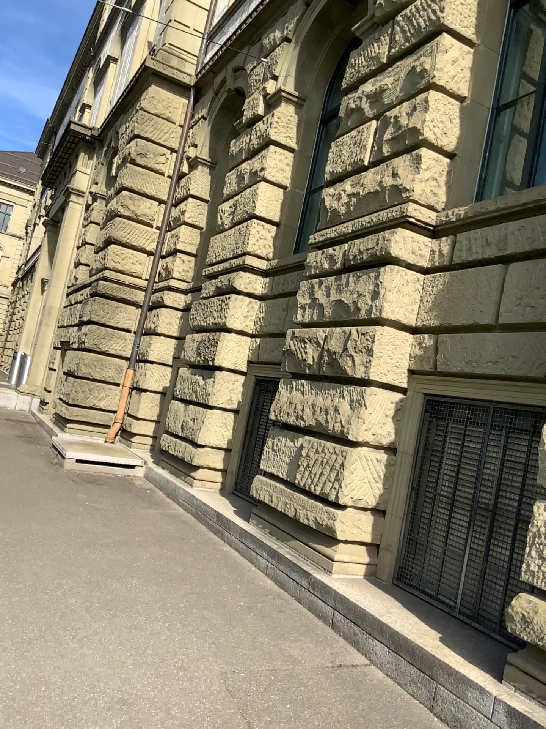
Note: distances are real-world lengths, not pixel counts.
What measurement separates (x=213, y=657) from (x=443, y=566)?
196 centimetres

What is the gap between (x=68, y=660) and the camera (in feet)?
10.3

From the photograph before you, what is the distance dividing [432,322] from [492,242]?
78cm

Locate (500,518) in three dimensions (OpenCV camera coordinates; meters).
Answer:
(1.58, 1.12, 4.19)

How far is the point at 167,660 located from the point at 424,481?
2533 millimetres

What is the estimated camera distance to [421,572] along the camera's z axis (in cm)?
477

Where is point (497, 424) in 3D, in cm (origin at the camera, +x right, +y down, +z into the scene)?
(161, 48, 434)

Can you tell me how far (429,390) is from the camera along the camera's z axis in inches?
193

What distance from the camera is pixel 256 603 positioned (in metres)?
4.30

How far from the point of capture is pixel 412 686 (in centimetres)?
351

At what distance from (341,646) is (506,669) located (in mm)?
1079

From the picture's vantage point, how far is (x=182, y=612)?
3.94 m

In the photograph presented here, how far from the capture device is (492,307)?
4379 mm

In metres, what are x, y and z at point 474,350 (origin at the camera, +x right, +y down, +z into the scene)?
(1.49, -0.05, 4.45)

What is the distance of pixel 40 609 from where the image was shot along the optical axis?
12.0 ft

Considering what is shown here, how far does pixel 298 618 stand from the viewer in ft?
13.8
